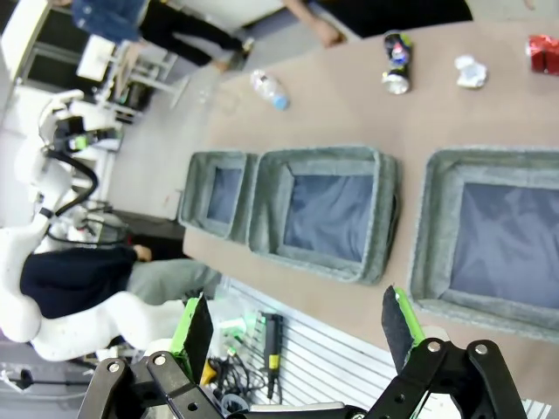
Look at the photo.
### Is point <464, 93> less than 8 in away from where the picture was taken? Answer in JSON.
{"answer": false}

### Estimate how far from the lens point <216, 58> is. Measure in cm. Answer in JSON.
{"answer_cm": 289}

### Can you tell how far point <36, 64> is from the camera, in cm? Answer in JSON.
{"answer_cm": 446}

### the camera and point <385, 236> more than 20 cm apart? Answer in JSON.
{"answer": true}

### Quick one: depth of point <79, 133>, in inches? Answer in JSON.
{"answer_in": 24}

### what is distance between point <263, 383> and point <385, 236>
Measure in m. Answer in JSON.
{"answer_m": 0.64}

